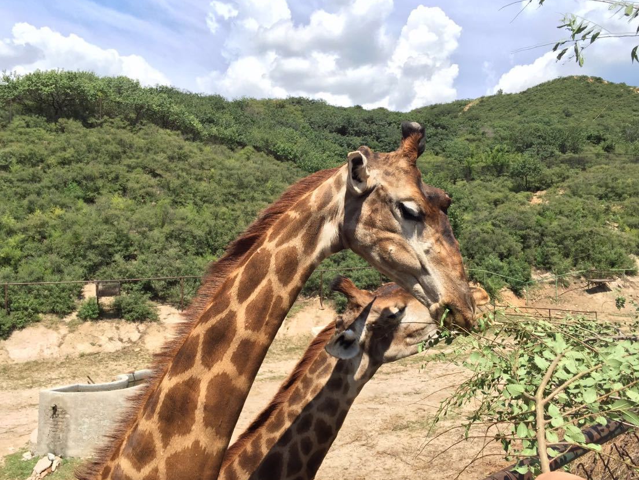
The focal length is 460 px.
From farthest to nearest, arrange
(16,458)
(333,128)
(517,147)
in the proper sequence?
1. (333,128)
2. (517,147)
3. (16,458)

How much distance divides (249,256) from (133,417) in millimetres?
1066

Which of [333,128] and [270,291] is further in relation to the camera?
[333,128]

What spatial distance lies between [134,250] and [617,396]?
17424 mm

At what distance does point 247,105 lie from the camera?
52.0 metres

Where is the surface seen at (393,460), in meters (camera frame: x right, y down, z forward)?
(1.14, 3.40, 7.20)

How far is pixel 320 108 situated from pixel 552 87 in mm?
38626

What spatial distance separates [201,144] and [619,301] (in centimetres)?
2783

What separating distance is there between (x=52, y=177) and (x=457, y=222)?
64.1 ft

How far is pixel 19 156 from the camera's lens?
72.2 feet

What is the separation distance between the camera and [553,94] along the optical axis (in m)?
69.6

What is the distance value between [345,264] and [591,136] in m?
38.5

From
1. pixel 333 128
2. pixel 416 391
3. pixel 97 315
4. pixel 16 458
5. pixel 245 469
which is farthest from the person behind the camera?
pixel 333 128

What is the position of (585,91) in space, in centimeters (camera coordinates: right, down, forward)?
(3839, -2146, 6708)

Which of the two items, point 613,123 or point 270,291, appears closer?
point 270,291

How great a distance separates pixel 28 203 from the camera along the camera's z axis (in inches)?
745

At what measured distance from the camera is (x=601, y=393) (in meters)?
2.52

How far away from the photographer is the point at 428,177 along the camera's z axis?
29.6 meters

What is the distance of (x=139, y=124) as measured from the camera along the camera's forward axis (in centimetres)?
2983

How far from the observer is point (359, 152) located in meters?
2.62

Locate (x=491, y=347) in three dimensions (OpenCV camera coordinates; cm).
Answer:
(100, 63, 272)

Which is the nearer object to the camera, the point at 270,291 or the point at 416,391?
the point at 270,291

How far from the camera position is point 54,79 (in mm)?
27965
